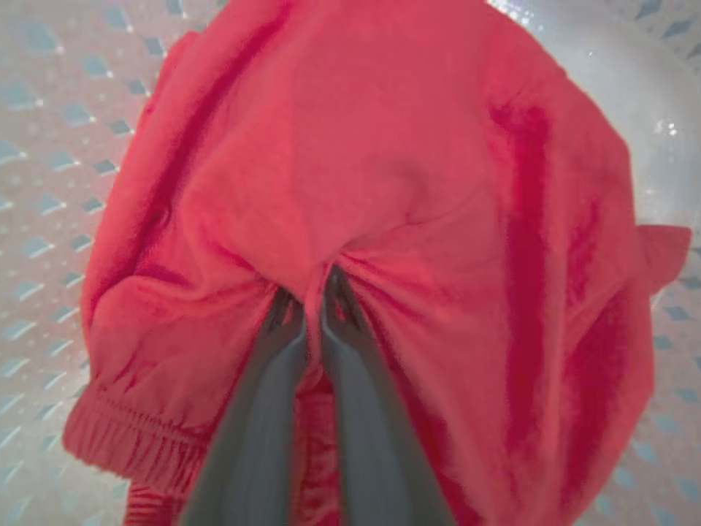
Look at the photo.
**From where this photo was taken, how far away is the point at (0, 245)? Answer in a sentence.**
The depth is 87 mm.

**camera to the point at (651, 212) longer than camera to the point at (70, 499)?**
yes

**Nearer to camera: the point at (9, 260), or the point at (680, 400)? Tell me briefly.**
The point at (9, 260), it seems.

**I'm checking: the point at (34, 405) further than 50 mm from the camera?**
yes

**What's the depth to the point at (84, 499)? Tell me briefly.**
Estimated at 122 mm.

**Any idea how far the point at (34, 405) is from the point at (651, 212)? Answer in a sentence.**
It's about 238 mm.

